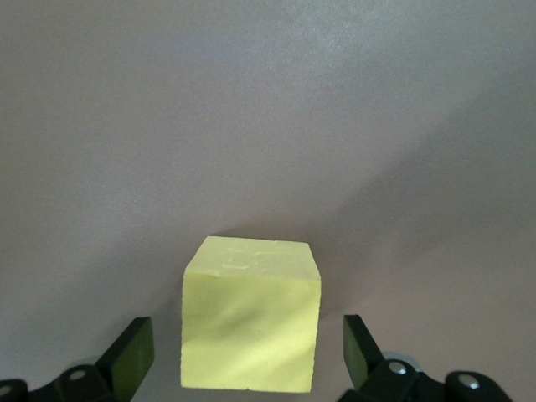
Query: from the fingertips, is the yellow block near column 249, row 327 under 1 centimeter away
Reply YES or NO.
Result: NO
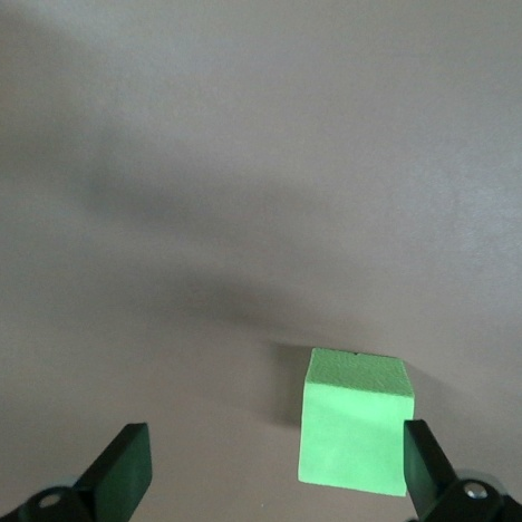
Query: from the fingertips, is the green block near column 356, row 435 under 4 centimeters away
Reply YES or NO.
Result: NO
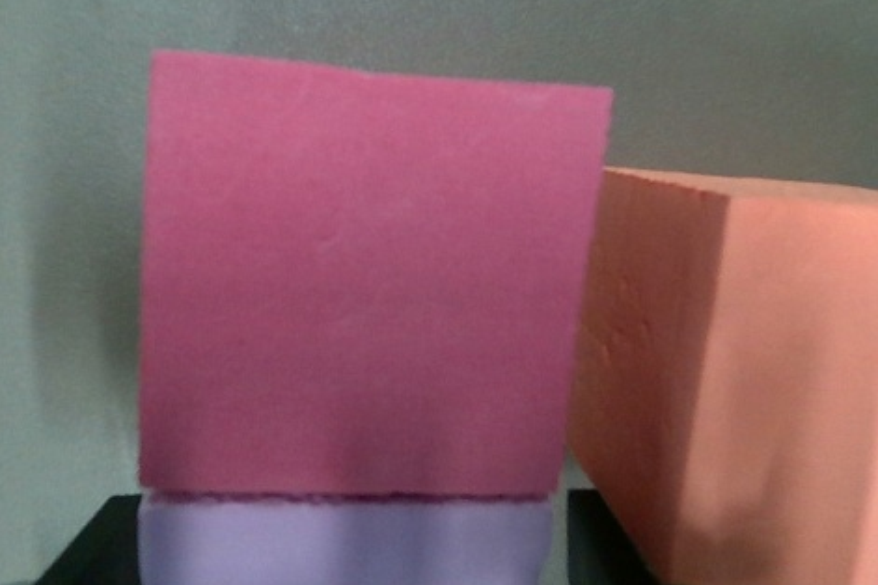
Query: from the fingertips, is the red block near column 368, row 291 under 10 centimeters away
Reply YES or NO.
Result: YES
